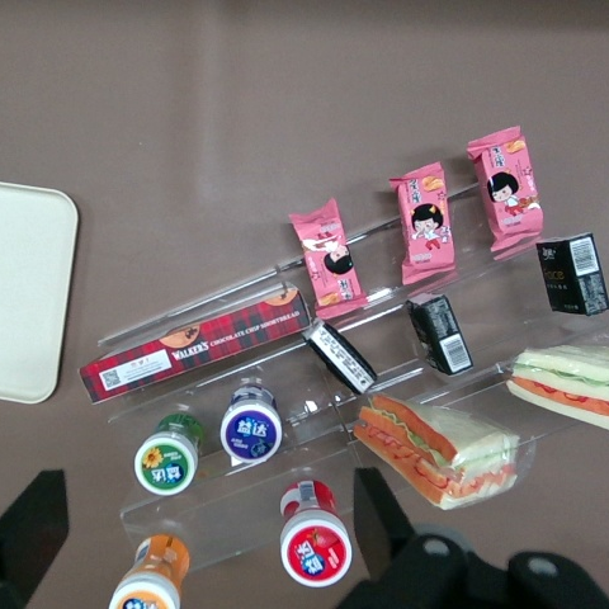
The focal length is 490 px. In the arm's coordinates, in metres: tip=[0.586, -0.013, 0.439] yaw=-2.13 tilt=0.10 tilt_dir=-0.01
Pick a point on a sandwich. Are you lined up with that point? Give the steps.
Sandwich: at (449, 453)
Going straight down, the gripper lands at: (256, 345)
Error right in the image ~ 0.140 m
Error up in the image ~ -0.062 m
Image right, in the arm's axes = (cos(yaw), sin(yaw)) = (cos(-2.13), sin(-2.13)) = (-0.531, -0.848)
Image up, in the arm's axes = (-sin(yaw), cos(yaw)) = (0.848, -0.531)
Move = error right * image right + error up * image up = 0.140 * (-0.531, -0.848) + (-0.062) * (0.848, -0.531) = (-0.127, -0.086) m
New position = tip + move = (0.586, -0.013) + (-0.127, -0.086) = (0.459, -0.099) m
Length of the move = sqrt((-0.127)**2 + (-0.086)**2) = 0.153 m
Lined up (within 0.02 m)? 0.153 >= 0.02, so no
